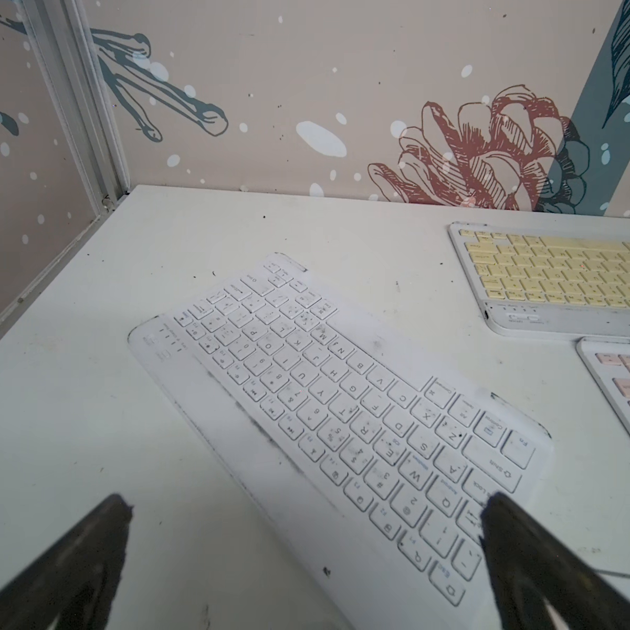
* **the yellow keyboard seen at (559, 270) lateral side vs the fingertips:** right
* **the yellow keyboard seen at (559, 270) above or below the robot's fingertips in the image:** above
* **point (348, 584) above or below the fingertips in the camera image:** below
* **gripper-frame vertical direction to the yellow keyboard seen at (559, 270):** down
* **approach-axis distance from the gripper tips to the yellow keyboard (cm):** 24.1
